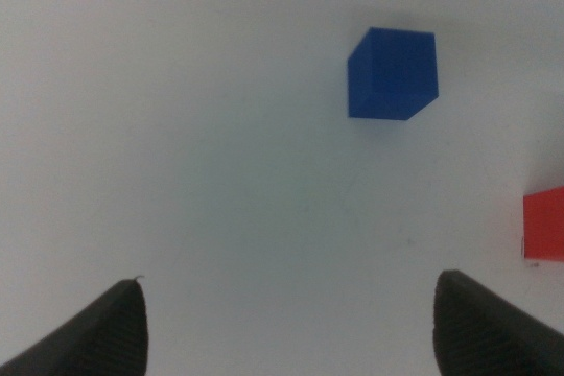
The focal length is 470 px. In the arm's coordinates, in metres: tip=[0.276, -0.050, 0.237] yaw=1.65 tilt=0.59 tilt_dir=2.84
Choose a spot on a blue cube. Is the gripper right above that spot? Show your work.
Blue cube: at (391, 72)
Going straight down, the gripper lands at: (209, 288)
Gap right in the image ≈ 0.124 m
Gap up in the image ≈ 0.147 m
Image right, in the arm's axes = (cos(yaw), sin(yaw)) = (cos(1.65), sin(1.65)) = (-0.079, 0.997)
Image up, in the arm's axes = (-sin(yaw), cos(yaw)) = (-0.997, -0.079)
Move = gap right × image right + gap up × image up = 0.124 × (-0.079, 0.997) + 0.147 × (-0.997, -0.079) = (-0.156, 0.112) m
Goal = tip + move = (0.276, -0.050) + (-0.156, 0.112) = (0.120, 0.062) m
Distance to move = √((-0.156)² + 0.112²) = 0.192 m
Lined up (within 0.02 m)? 0.192 ≥ 0.02, so no
